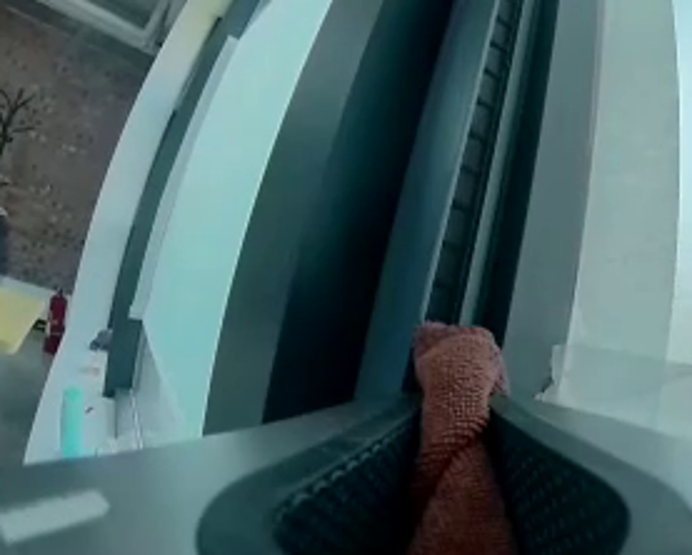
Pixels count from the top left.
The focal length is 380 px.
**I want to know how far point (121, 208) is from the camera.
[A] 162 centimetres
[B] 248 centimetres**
[B] 248 centimetres

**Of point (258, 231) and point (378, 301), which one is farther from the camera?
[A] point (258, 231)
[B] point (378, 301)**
[A] point (258, 231)

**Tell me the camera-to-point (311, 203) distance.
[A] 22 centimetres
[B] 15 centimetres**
[B] 15 centimetres

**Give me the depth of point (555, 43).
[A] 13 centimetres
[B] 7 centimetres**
[A] 13 centimetres

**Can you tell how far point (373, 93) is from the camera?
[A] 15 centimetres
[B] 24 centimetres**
[A] 15 centimetres

